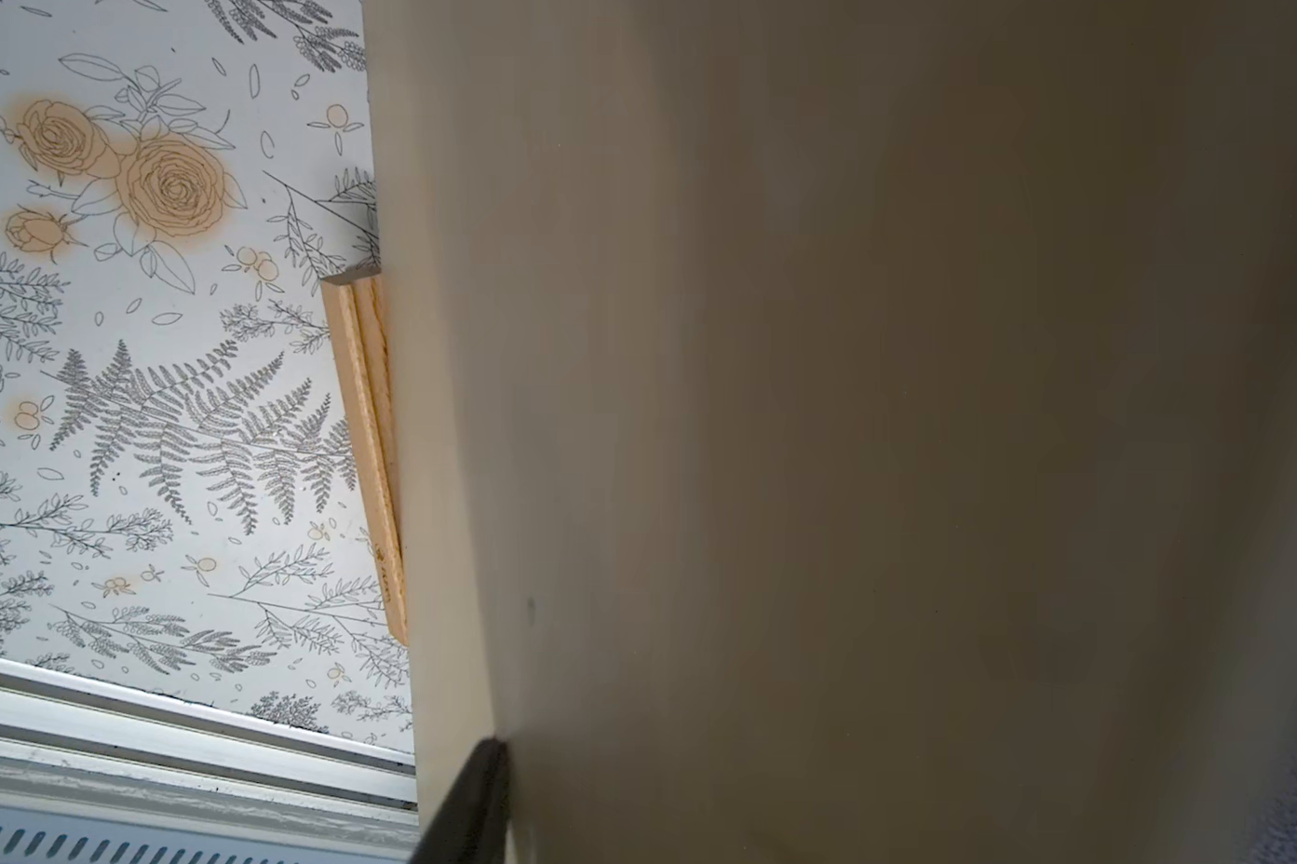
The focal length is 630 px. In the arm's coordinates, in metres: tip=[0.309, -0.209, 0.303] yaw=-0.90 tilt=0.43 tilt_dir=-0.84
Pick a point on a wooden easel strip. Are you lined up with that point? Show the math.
Wooden easel strip: at (351, 291)
Going straight down, the gripper lands at: (385, 310)
Offset right in the picture ≈ -0.013 m
Offset up in the picture ≈ 0.010 m
Picture right, in the arm's axes = (cos(yaw), sin(yaw)) = (cos(-0.90), sin(-0.90)) = (0.622, -0.783)
Picture up, in the arm's axes = (-sin(yaw), cos(yaw)) = (0.783, 0.622)
Move = offset right · picture right + offset up · picture up = -0.013 · (0.622, -0.783) + 0.010 · (0.783, 0.622) = (0.000, 0.016) m
Target = tip + move = (0.309, -0.209) + (0.000, 0.016) = (0.309, -0.193) m
Distance to move = √(0.000² + 0.016²) = 0.016 m
Lined up (within 0.02 m)? 0.016 < 0.02, so yes
